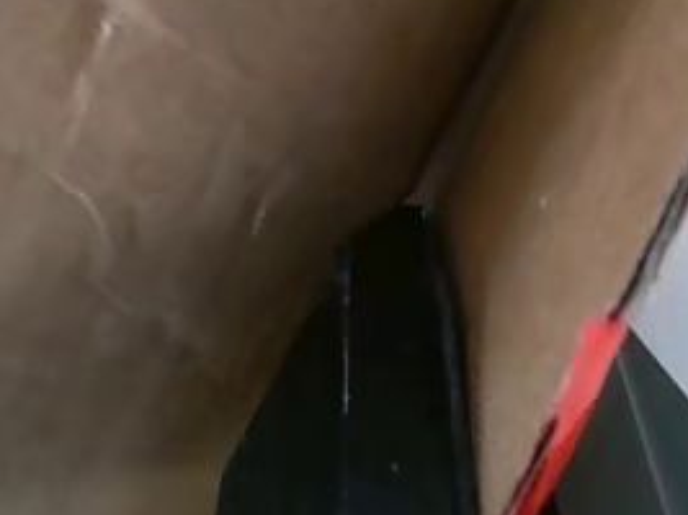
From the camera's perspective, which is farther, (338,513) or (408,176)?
(408,176)

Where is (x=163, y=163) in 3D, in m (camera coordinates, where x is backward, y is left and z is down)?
(-0.071, 0.012, -0.007)

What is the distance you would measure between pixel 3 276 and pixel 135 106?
1.5 cm

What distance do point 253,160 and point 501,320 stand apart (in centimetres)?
2.2

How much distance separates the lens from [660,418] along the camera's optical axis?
0.222ft

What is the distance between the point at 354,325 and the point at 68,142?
0.90 inches

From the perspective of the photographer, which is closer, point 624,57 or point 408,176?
point 624,57

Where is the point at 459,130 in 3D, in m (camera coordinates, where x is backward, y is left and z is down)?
(-0.088, -0.010, -0.011)

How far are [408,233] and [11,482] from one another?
0.036 meters

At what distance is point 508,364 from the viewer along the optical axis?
0.067m

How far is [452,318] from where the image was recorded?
2.91 inches

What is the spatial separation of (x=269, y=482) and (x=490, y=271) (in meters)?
0.021

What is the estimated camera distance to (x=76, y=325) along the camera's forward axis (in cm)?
7.6

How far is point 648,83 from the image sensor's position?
59 millimetres

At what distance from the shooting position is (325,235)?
0.087m

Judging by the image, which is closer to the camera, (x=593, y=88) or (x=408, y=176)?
(x=593, y=88)

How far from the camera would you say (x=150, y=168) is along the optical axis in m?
0.070

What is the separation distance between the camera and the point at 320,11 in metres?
0.071

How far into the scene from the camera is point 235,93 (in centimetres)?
7.1

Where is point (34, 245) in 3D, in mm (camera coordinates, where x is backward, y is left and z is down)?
(-70, 21, -1)

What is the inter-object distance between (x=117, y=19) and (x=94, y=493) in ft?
0.140
